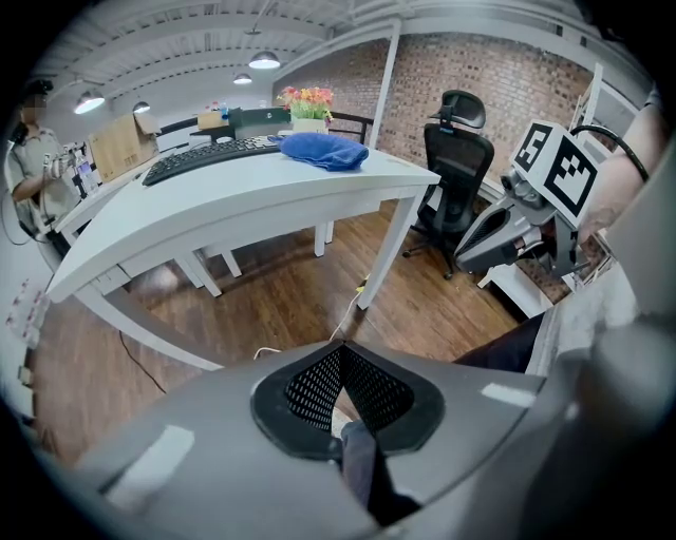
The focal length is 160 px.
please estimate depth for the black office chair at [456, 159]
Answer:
66.5 centimetres
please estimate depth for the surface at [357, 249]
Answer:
125.5 centimetres
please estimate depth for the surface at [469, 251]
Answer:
15.9 centimetres
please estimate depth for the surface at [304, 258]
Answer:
111.8 centimetres
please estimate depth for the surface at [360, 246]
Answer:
128.7 centimetres
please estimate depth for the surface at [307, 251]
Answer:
117.0 centimetres
